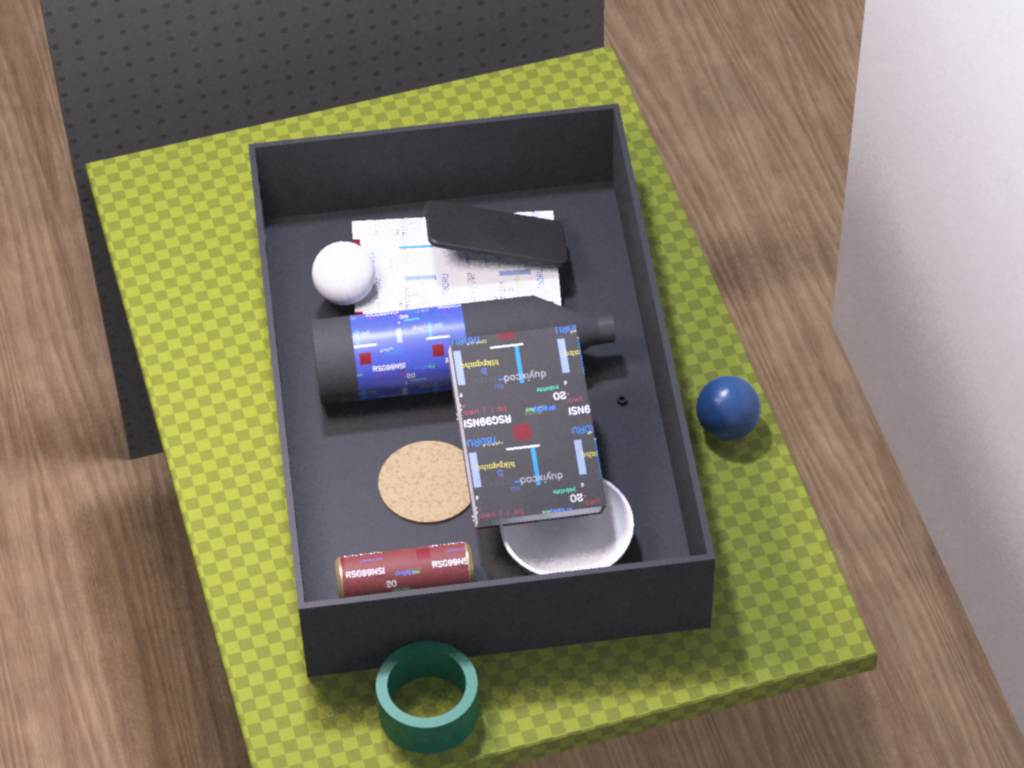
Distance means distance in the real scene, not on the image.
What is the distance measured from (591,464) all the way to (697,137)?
132.2 centimetres

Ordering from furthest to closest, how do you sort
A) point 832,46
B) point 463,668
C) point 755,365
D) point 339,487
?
point 832,46 > point 755,365 > point 339,487 > point 463,668

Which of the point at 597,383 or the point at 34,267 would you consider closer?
the point at 597,383

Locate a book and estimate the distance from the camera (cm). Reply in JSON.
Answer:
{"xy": [525, 427], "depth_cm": 299.5}

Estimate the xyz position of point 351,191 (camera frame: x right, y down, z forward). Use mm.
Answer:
(-175, -210, 3286)

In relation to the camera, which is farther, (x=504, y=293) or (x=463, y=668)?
(x=504, y=293)

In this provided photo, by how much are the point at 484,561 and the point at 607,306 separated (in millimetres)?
353

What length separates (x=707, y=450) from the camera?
3.104 metres

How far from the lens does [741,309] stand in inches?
158.96

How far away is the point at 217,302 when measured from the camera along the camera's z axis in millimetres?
3237

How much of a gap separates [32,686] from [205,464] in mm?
709

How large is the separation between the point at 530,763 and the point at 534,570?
27.71 inches

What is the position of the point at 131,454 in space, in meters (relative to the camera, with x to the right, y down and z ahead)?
(-0.492, 0.091, 3.893)

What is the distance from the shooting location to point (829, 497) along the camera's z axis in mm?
3846

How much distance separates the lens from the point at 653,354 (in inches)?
123.34

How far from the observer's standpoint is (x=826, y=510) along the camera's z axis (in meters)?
3.833

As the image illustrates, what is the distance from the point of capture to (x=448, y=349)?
3044 millimetres

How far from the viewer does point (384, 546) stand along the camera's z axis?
9.953 ft
